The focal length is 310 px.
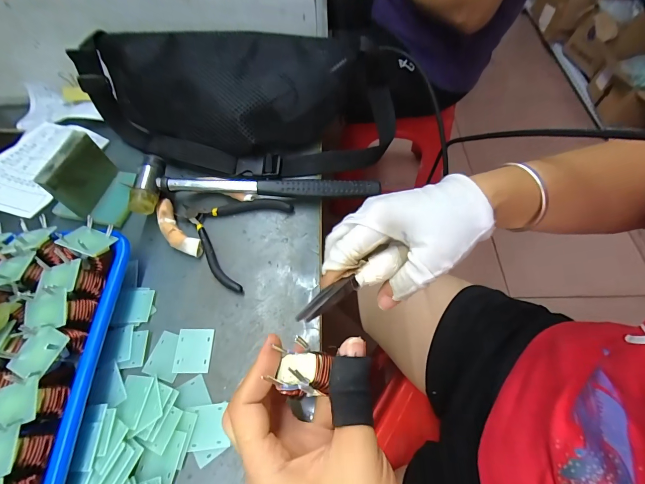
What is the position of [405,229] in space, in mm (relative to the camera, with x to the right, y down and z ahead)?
(58, -9, 220)

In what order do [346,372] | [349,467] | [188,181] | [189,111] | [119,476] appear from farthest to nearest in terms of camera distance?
1. [189,111]
2. [188,181]
3. [119,476]
4. [346,372]
5. [349,467]

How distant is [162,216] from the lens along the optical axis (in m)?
0.314

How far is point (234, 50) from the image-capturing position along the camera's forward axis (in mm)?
340

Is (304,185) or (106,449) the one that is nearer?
(106,449)

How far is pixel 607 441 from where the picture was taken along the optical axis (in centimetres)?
21.1

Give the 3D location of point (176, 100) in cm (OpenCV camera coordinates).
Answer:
(-16.5, -16.0, 35.6)

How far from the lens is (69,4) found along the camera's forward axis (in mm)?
353

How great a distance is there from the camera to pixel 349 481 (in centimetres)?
14.9

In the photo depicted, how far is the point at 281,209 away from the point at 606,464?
318 millimetres

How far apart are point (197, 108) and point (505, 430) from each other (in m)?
0.446

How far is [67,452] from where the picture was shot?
0.210 m

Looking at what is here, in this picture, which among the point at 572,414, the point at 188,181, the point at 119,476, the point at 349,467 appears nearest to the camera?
the point at 349,467

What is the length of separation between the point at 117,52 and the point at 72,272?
0.889ft

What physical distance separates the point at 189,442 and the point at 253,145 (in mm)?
277

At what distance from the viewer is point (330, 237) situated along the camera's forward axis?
258 mm

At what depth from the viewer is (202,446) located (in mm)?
228

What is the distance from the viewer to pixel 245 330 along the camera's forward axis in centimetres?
26.8

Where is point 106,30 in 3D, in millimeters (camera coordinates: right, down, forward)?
(-254, -249, 370)

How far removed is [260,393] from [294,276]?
12.8 centimetres

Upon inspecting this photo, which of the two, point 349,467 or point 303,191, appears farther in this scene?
point 303,191

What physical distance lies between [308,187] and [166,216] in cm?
14.5

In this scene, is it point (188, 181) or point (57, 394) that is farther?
point (188, 181)
